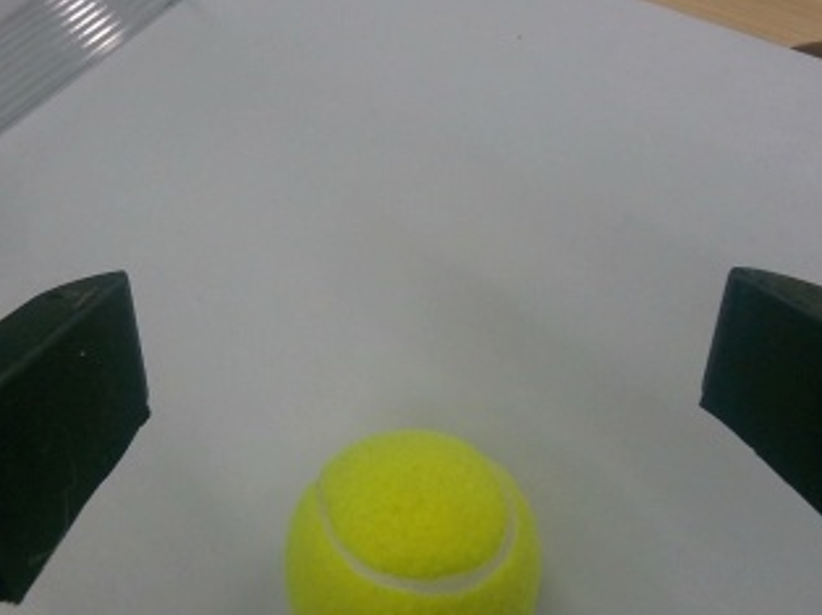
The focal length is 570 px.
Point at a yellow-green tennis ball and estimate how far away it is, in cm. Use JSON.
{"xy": [414, 543], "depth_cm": 12.4}
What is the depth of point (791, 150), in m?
0.23
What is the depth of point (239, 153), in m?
0.28
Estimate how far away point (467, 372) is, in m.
0.21
